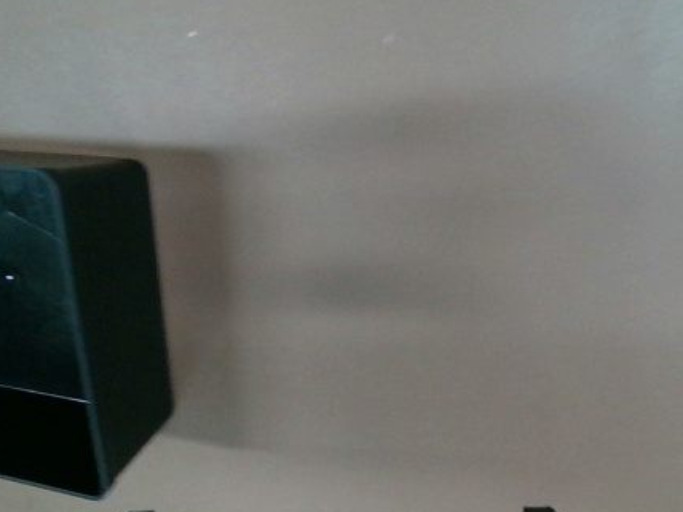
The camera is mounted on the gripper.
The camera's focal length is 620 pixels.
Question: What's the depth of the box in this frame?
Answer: 453 mm

